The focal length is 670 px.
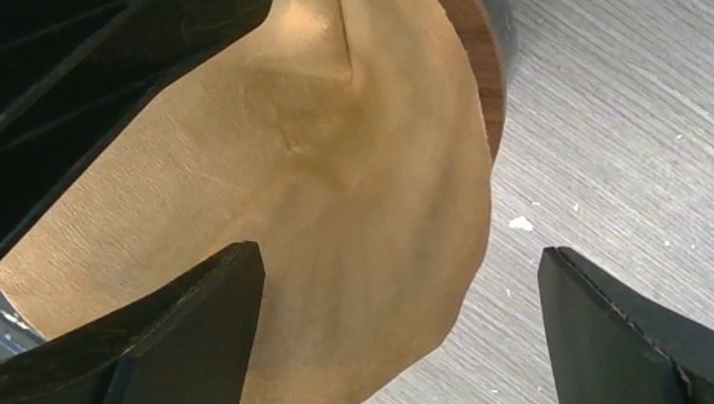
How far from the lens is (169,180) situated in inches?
5.88

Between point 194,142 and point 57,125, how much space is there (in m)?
0.043

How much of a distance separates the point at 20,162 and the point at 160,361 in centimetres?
3.7

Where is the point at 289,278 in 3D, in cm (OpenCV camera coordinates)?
(-1.4, 1.6, 14.5)

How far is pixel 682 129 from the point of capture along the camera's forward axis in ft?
0.924

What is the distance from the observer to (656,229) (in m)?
0.300

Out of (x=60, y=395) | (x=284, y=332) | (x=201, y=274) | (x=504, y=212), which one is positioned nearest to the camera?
(x=60, y=395)

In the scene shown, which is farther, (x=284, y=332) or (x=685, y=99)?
(x=685, y=99)

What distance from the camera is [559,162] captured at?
302mm

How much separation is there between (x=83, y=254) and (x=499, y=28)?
207 millimetres

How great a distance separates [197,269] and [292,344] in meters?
0.029

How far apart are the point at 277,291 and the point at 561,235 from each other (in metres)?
0.204

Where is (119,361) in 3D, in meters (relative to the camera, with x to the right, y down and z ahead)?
(-0.029, 0.019, 0.084)

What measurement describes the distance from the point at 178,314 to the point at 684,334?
74 millimetres

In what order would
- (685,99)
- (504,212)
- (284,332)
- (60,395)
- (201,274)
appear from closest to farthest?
1. (60,395)
2. (201,274)
3. (284,332)
4. (685,99)
5. (504,212)

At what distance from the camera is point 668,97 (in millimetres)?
279

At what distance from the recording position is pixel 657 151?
0.944 ft

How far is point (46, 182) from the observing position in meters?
0.104

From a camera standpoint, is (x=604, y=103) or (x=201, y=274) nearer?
(x=201, y=274)

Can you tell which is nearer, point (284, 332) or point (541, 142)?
point (284, 332)

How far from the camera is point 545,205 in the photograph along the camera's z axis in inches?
12.24

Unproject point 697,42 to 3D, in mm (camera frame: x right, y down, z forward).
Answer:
(145, -68, 268)

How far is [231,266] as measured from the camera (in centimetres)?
13.1
